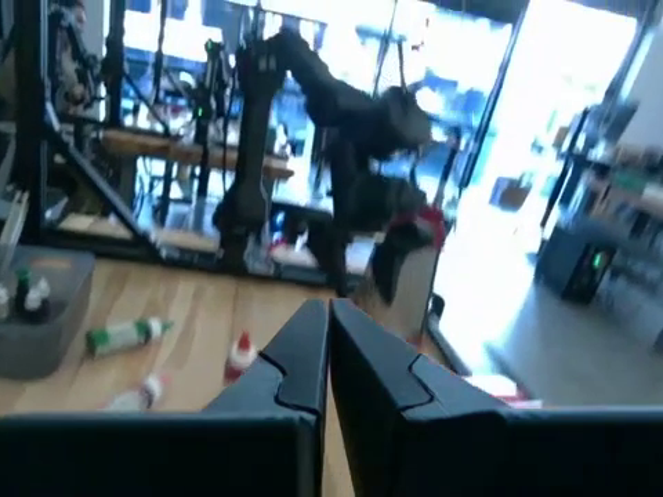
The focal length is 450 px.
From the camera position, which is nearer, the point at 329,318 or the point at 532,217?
the point at 329,318

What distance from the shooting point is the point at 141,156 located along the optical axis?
1.75 m

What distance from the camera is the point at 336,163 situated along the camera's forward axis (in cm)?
55.2

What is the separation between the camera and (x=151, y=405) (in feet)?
1.63

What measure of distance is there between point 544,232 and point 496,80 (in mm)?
1621

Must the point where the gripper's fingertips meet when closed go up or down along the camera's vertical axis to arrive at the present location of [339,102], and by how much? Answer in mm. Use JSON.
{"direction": "up", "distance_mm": 195}

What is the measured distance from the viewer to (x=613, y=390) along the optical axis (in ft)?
8.06

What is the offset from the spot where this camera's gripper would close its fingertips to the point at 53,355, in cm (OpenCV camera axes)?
(-32.9, 10.9, 39.0)

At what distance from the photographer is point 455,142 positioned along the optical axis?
16.104 ft

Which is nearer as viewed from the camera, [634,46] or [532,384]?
[532,384]

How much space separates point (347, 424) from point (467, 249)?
4.18m

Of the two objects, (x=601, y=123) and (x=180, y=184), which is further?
(x=601, y=123)

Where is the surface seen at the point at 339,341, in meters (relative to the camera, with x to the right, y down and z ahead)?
(0.001, 0.018, 0.088)

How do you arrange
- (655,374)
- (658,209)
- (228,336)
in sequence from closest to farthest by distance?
1. (228,336)
2. (655,374)
3. (658,209)

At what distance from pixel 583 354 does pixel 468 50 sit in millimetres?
3180

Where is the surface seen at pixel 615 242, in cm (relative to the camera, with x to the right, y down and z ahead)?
(197.0, -4.4, 329.3)

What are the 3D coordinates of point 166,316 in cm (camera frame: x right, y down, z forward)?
(-25.9, 10.7, 68.4)

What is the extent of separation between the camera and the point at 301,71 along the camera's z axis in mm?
627

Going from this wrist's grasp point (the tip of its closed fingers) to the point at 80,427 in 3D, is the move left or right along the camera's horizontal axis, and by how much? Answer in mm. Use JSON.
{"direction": "left", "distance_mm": 20}

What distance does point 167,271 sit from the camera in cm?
81.3

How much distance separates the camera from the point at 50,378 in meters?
0.51

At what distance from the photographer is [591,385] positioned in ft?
8.04

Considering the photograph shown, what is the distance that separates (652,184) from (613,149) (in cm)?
81.5

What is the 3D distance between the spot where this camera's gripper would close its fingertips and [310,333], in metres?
0.03

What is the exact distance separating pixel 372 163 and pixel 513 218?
4.71 meters

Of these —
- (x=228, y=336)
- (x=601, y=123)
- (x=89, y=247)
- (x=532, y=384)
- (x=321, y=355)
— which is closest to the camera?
(x=321, y=355)

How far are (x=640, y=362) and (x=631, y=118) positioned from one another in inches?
86.46
